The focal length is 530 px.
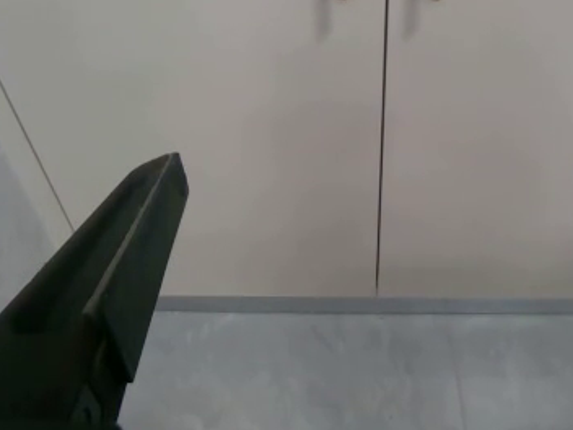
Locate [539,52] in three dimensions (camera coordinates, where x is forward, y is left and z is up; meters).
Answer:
(0.458, -0.232, 0.149)

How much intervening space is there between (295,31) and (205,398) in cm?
53.7

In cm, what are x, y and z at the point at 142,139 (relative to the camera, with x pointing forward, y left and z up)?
(57.5, 15.1, 8.1)

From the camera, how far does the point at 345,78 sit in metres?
0.50

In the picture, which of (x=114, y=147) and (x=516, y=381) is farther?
(x=516, y=381)

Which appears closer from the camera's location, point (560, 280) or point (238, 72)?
point (238, 72)

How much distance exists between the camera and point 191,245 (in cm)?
68.9

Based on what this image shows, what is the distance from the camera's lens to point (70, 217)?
671mm

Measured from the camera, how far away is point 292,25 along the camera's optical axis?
1.529ft

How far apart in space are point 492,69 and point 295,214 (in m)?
0.28

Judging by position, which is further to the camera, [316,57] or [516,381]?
[516,381]

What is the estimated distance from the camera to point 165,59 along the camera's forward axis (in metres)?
0.50

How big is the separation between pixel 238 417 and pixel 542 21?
0.62 metres

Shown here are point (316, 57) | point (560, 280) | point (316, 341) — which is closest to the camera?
point (316, 57)

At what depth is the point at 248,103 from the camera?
1.741 feet

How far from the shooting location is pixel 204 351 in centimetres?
82.6

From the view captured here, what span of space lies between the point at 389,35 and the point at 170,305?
0.58 metres

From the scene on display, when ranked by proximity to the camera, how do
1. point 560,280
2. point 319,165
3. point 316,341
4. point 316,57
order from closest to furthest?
point 316,57
point 319,165
point 560,280
point 316,341

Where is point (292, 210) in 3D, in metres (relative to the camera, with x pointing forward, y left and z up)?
(0.634, -0.007, 0.006)

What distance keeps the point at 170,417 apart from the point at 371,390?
0.929ft

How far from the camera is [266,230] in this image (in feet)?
2.17

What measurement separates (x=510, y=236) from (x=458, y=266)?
0.268ft

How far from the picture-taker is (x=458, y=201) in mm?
601
